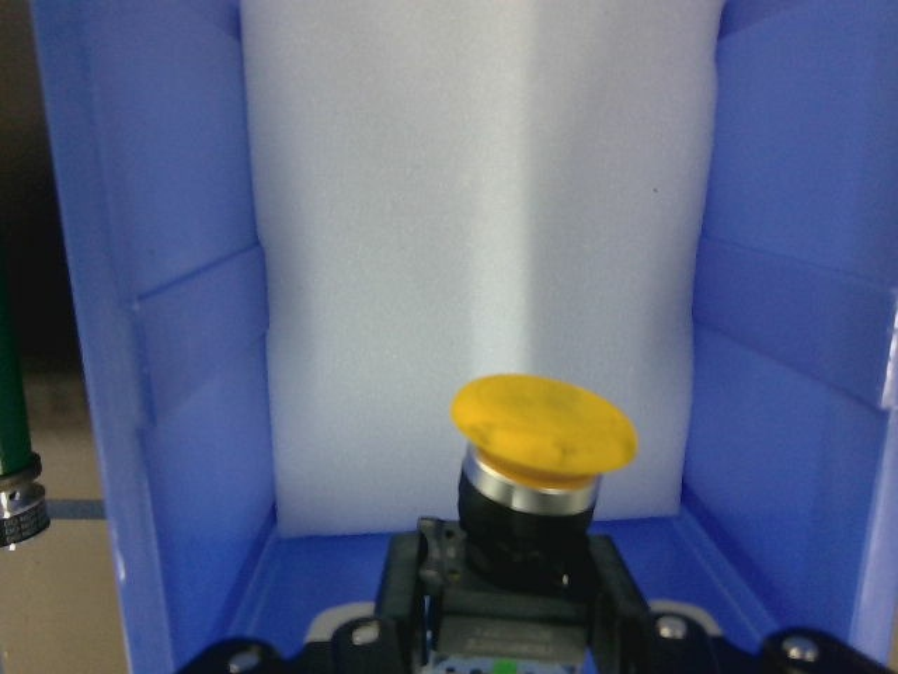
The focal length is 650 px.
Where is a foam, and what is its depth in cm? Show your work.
Position in the image: (481, 172)
Opposite edges: (268, 267), (692, 267)
Size in the image = 692 - 268 = 424 px
Physical size ≈ 16.7 cm
Depth = focal length * physical size / size in the image = 650 * 16.7 / 424 = 25.6 cm
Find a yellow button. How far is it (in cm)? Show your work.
Position in the image: (543, 431)
Opposite edges: (452, 410), (634, 456)
Size in the image = sqrt((634 - 452)^2 + (456 - 410)^2) = 188 px
Physical size ≈ 4.2 cm
Depth = focal length * physical size / size in the image = 650 * 4.2 / 188 = 14.5 cm
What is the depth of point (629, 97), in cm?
24.3
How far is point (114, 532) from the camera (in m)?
0.16
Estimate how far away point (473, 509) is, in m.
0.14
